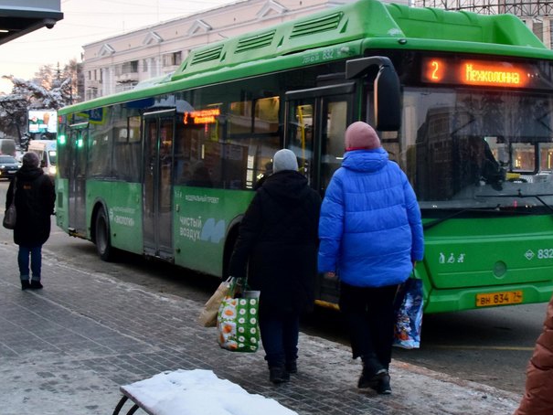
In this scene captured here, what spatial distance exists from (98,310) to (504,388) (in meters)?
4.90

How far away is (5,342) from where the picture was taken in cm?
884

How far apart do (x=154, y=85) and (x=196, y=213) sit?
2959 millimetres

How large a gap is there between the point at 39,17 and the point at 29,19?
18 cm

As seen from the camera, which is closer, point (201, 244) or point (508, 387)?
point (508, 387)

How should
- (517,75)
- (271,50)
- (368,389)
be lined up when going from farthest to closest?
1. (271,50)
2. (517,75)
3. (368,389)

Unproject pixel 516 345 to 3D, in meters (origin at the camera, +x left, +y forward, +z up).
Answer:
(-2.42, 9.43, -1.39)

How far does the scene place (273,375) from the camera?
7214mm

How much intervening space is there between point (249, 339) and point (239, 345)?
0.27ft

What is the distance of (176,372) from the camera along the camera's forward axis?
5.43 m

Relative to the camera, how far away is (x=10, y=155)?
58999 millimetres

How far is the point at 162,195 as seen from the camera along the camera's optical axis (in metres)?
13.7

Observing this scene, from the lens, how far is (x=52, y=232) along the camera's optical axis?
77.6ft

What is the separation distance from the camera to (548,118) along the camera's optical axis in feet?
31.4

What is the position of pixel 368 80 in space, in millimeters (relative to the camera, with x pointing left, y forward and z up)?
(-848, 8752, 1159)

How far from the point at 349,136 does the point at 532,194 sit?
3.30 m

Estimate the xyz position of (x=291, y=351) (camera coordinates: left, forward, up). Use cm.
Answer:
(-12, 744, -113)

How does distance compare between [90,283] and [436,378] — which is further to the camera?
[90,283]

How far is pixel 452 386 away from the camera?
713cm

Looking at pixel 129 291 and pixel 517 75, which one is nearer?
pixel 517 75

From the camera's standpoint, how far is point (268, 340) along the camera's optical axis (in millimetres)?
7218

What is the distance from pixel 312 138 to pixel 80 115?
29.2 ft

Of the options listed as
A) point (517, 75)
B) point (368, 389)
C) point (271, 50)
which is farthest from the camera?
point (271, 50)
